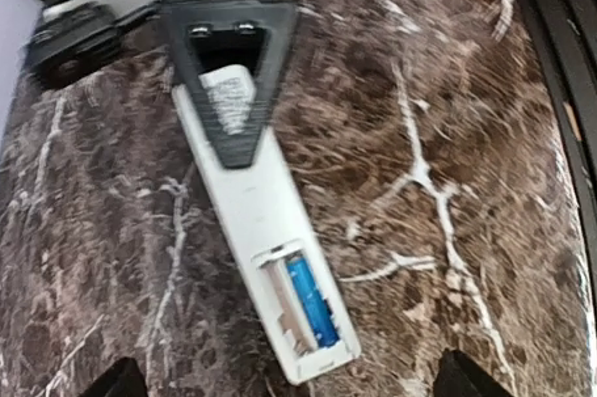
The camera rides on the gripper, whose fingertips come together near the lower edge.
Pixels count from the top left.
What's the remaining forward stroke to the blue battery seen at (316,311)?
(a) 79 millimetres
(b) 111 millimetres
a
Lateral offset, tool tip to the blue battery seen at (316,311)?
13 millimetres right
